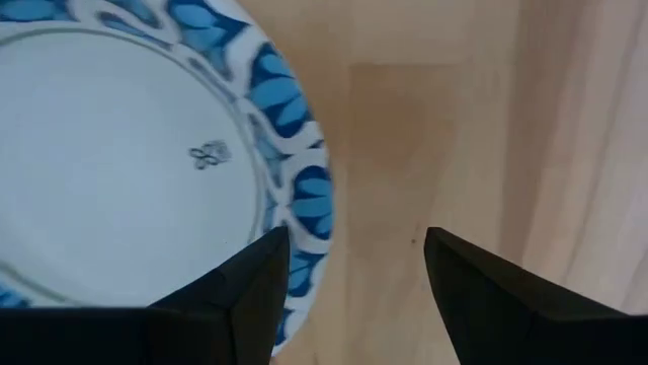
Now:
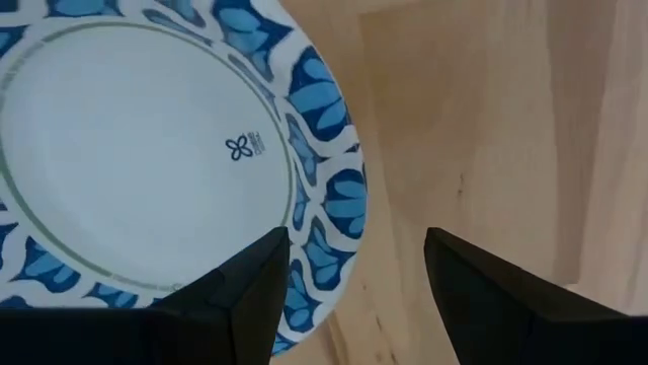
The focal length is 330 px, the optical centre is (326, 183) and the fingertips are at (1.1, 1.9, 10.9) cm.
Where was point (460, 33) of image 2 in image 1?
[437, 97]
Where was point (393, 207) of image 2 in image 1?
[349, 250]
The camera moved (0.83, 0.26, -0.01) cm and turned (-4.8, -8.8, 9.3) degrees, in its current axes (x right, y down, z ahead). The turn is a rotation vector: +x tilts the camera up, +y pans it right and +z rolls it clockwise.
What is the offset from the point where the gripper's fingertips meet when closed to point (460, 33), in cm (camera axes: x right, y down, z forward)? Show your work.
Same point in image 1: (437, 97)
Lens distortion: small
With the camera's turn undone = (437, 97) rotated by (4.8, 8.8, -9.3) degrees = (481, 37)
Parallax in x = 481 - 460 = 21 px
Pixels from centre = 481 - 326 = 155 px
Depth = (focal length * move right - pixels from centre * move ahead) / parallax = (330 * 0.83 - 155 * (-0.01)) / 21 = (273.9 - (-1.55)) / 21 = 275.45 / 21 = 13.1 cm
Right of the camera = (x - centre x) * depth / focal length = (460 - 326) * 13.1 / 330 = 5.3 cm
Down from the camera = (y - centre y) * depth / focal length = (33 - 183) * 13.1 / 330 = -6.0 cm
Offset = (right, down, depth) - fingertips = (5.3, -6.0, 13.1) - (1.1, 1.9, 10.9) = (4.2, -7.9, 2.2) cm
Between the fingers? no
